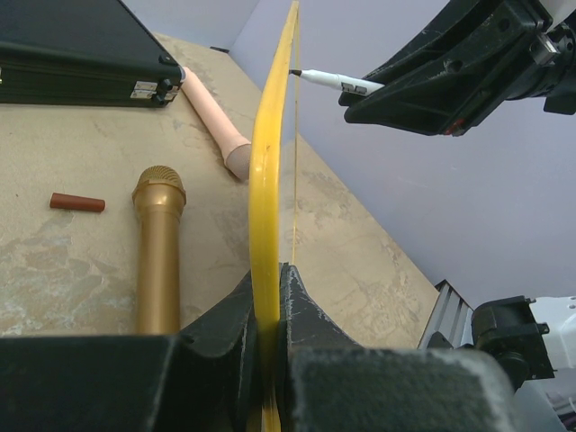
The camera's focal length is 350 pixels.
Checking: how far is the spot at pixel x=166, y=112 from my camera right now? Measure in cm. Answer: 49.0 centimeters
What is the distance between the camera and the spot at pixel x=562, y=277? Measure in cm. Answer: 60.5 centimeters
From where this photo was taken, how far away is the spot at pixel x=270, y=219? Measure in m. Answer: 0.080 meters
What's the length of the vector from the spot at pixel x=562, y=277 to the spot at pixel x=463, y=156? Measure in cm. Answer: 27.2 centimeters
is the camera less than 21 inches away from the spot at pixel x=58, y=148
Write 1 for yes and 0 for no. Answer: 1
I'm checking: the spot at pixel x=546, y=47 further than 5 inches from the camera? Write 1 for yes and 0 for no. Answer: 1
